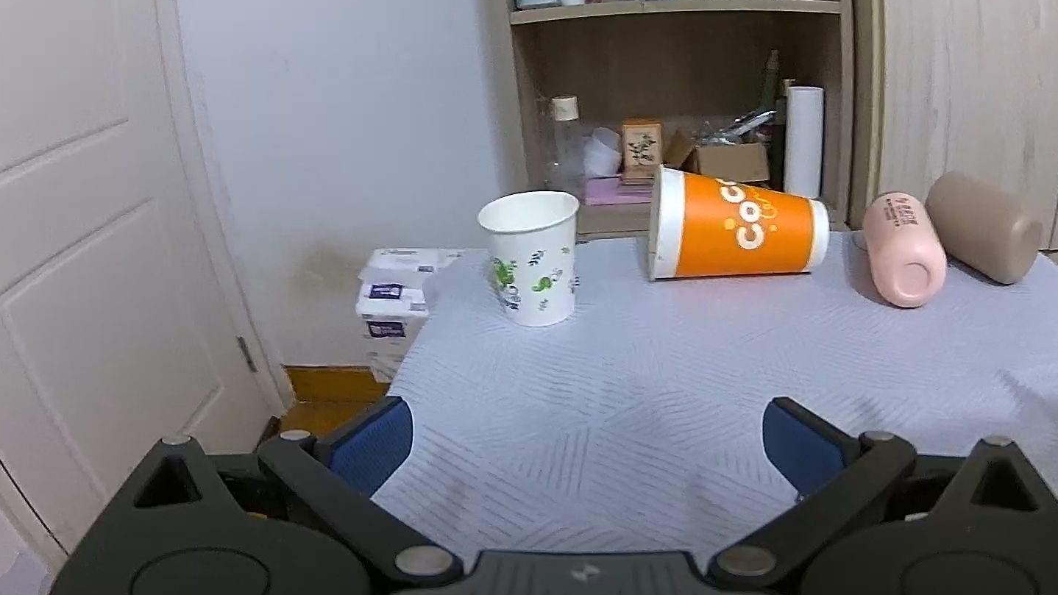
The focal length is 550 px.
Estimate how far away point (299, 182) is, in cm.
115.5
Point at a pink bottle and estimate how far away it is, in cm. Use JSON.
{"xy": [907, 259], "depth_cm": 33.9}
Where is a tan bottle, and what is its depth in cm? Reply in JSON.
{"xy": [985, 226], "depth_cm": 36.6}
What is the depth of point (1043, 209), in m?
0.652
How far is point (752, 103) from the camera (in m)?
0.955
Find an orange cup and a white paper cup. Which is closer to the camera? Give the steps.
Orange cup: pixel (707, 226), depth ≈ 38.9 cm
White paper cup: pixel (531, 246), depth ≈ 35.2 cm
Depths: 35.2 < 38.9
Answer: white paper cup
